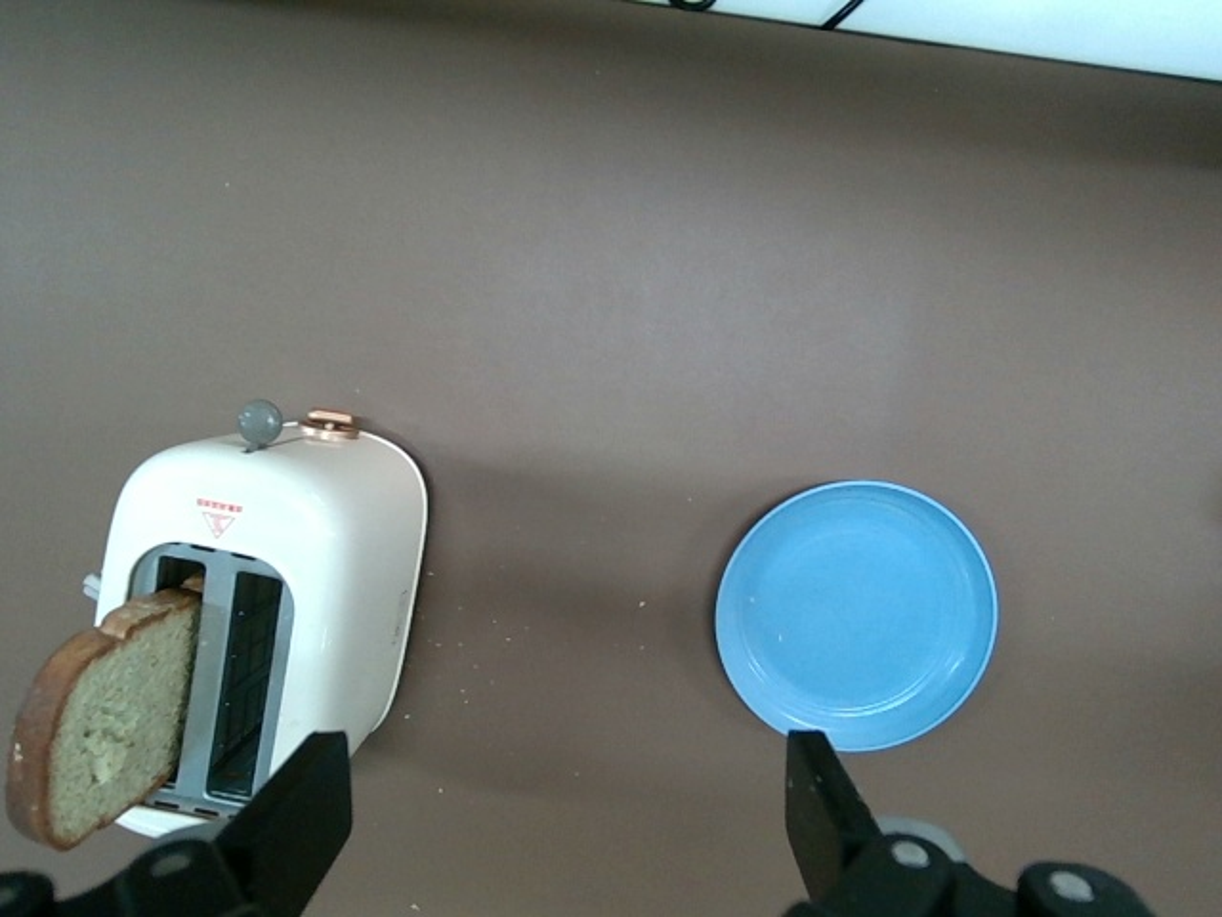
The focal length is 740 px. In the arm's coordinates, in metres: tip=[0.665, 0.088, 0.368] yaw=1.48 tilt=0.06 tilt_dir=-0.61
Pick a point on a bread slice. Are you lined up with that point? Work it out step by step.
Bread slice: at (104, 711)
Going straight down, the gripper lands at: (618, 479)
Error right in the picture ~ -0.235 m
Error up in the picture ~ -0.071 m
Picture right, in the arm's axes = (cos(yaw), sin(yaw)) = (cos(1.48), sin(1.48)) = (0.091, 0.996)
Picture up, in the arm's axes = (-sin(yaw), cos(yaw)) = (-0.996, 0.091)
Move = error right * picture right + error up * picture up = -0.235 * (0.091, 0.996) + (-0.071) * (-0.996, 0.091) = (0.049, -0.241) m
New position = tip + move = (0.665, 0.088) + (0.049, -0.241) = (0.714, -0.153) m
Length of the move = sqrt(0.049**2 + (-0.241)**2) = 0.246 m
Lined up (within 0.02 m)? 0.246 >= 0.02, so no
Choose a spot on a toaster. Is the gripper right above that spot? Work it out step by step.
Toaster: at (298, 516)
Going straight down, the gripper lands at: (618, 479)
Error right in the picture ~ -0.159 m
Error up in the picture ~ 0.010 m (measured in the arm's xy plane; from this camera angle, the point appears below the landing spot)
Picture right, in the arm's axes = (cos(yaw), sin(yaw)) = (cos(1.48), sin(1.48)) = (0.091, 0.996)
Picture up, in the arm's axes = (-sin(yaw), cos(yaw)) = (-0.996, 0.091)
Move = error right * picture right + error up * picture up = -0.159 * (0.091, 0.996) + 0.010 * (-0.996, 0.091) = (-0.024, -0.157) m
New position = tip + move = (0.665, 0.088) + (-0.024, -0.157) = (0.641, -0.069) m
Length of the move = sqrt((-0.024)**2 + (-0.157)**2) = 0.159 m
Lined up (within 0.02 m)? 0.159 >= 0.02, so no
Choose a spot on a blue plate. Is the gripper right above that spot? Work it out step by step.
Blue plate: at (860, 593)
Going straight down, the gripper lands at: (618, 479)
Error right in the picture ~ 0.174 m
Error up in the picture ~ -0.087 m
Picture right, in the arm's axes = (cos(yaw), sin(yaw)) = (cos(1.48), sin(1.48)) = (0.091, 0.996)
Picture up, in the arm's axes = (-sin(yaw), cos(yaw)) = (-0.996, 0.091)
Move = error right * picture right + error up * picture up = 0.174 * (0.091, 0.996) + (-0.087) * (-0.996, 0.091) = (0.102, 0.165) m
New position = tip + move = (0.665, 0.088) + (0.102, 0.165) = (0.767, 0.253) m
Length of the move = sqrt(0.102**2 + 0.165**2) = 0.194 m
Lined up (within 0.02 m)? 0.194 >= 0.02, so no
